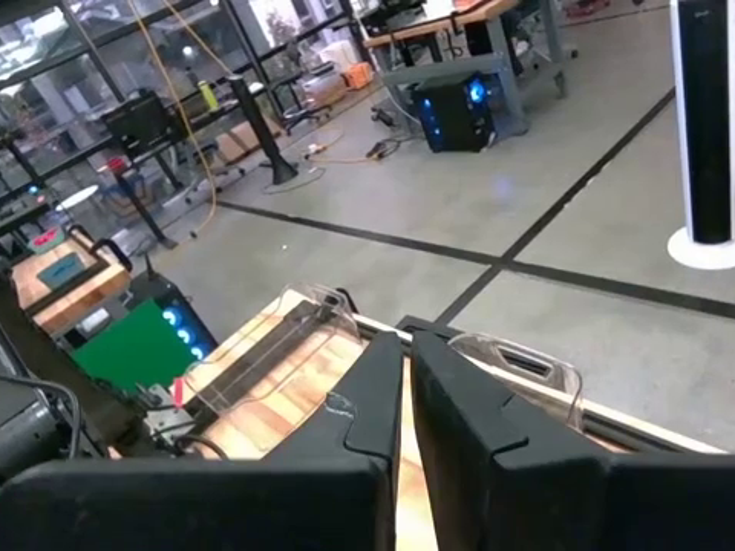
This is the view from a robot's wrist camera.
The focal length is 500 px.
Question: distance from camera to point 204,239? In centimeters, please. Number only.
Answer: 402.9

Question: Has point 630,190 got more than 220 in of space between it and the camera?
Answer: no

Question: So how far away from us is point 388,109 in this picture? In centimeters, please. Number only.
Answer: 433.9

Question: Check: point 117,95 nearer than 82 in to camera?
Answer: no

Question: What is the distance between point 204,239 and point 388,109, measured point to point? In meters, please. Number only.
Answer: 1.927

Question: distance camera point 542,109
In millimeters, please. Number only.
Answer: 3558

